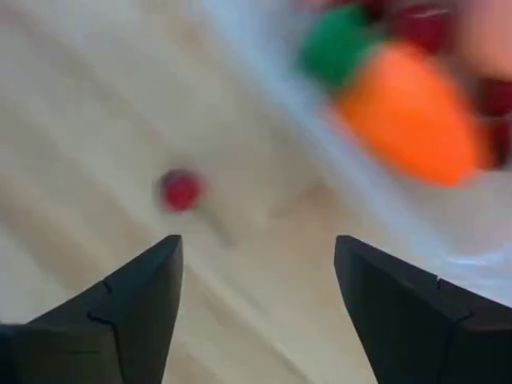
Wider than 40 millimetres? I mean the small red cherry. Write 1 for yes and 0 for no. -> 0
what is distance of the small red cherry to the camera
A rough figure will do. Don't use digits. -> One hundred eighty-seven millimetres
